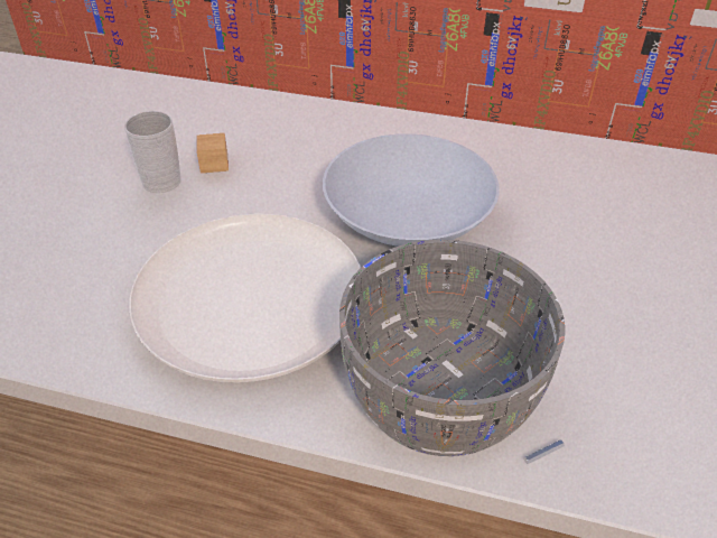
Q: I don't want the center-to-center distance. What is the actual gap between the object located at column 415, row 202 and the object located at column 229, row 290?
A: 16 mm
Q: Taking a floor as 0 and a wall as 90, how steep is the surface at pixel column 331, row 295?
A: 0 deg
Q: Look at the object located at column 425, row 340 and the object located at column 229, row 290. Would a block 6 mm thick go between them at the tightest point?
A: yes
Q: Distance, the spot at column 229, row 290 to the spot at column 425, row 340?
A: 195 mm
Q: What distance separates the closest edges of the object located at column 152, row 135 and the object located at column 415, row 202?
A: 170 mm
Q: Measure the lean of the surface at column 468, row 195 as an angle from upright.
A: 51 deg
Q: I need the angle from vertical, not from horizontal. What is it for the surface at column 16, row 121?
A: 90 deg
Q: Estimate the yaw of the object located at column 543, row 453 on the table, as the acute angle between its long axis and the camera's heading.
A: 63 deg
